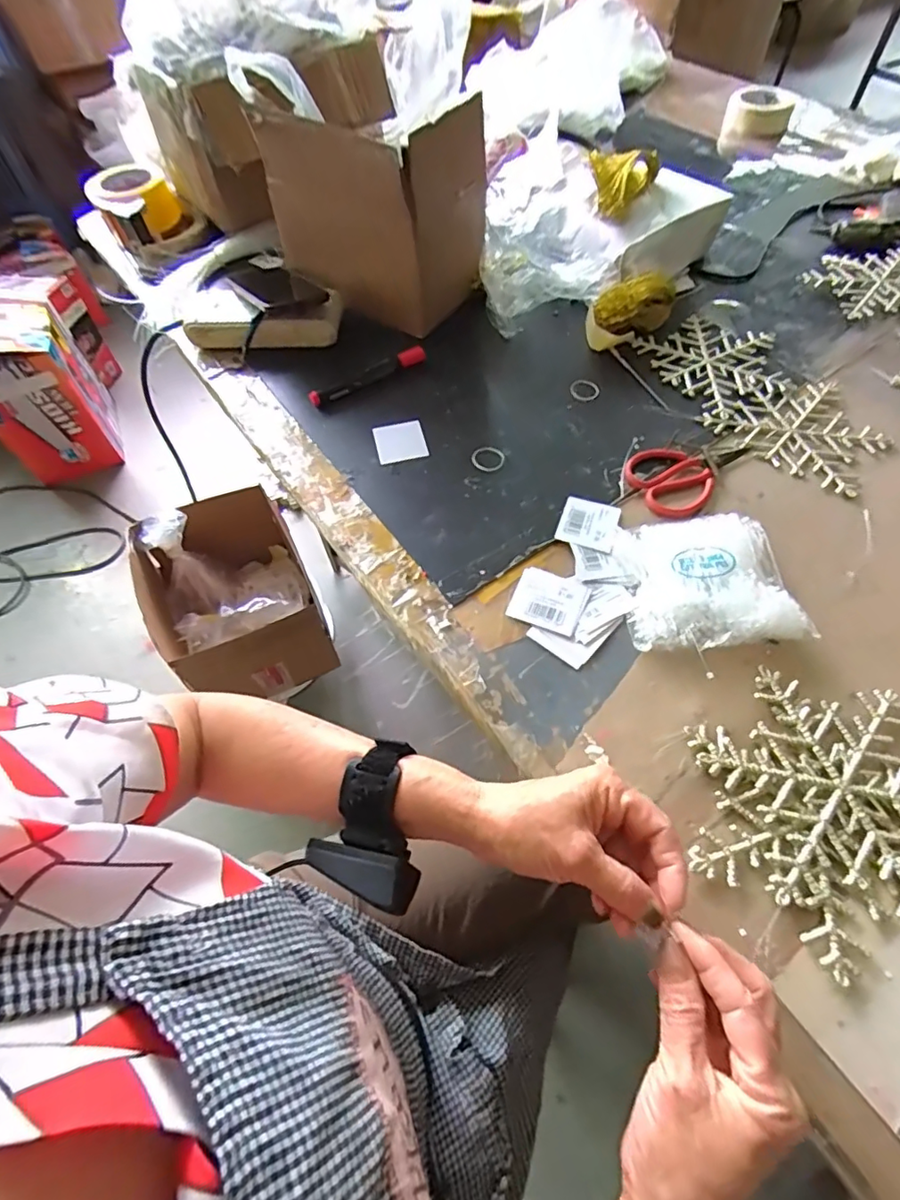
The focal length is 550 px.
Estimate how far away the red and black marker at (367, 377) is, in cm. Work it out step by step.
Edges: (310, 403), (424, 352)
True size across the line of sight ≈ 14.2 cm
Apparent size = √((424 - 310)² + (403 - 352)²) = 125 px
Distance from the camera = focal length × true size / apparent size = 550 × 14.2 / 125 = 62.5 cm
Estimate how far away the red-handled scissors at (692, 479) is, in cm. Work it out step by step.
Edges: (626, 460), (741, 457)
True size across the line of sight ≈ 11.5 cm
Apparent size = √((741 - 626)² + (460 - 457)²) = 115 px
Distance from the camera = focal length × true size / apparent size = 550 × 11.5 / 115 = 55.0 cm
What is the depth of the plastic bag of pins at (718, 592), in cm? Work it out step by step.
Edges: (628, 629), (816, 629)
True size across the line of sight ≈ 15.9 cm
Apparent size = 816 - 628 = 188 px
Distance from the camera = focal length × true size / apparent size = 550 × 15.9 / 188 = 46.5 cm
